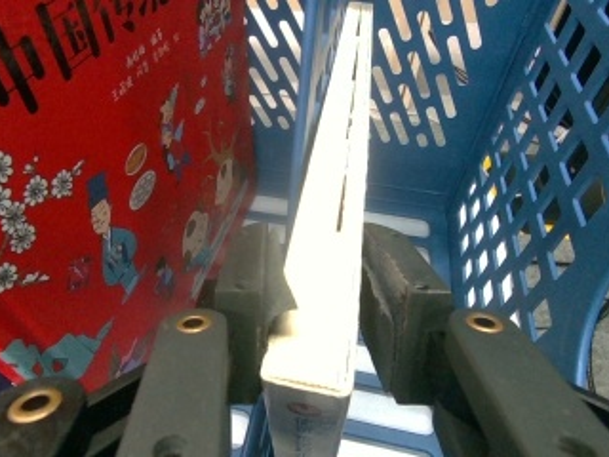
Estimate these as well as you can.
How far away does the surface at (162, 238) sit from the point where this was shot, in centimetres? 16.2
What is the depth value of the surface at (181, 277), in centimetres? 18.7
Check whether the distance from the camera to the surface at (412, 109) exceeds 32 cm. no
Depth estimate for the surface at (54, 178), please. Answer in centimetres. 9.7
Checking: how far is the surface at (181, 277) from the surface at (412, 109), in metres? 0.151
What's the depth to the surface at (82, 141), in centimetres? 10.5
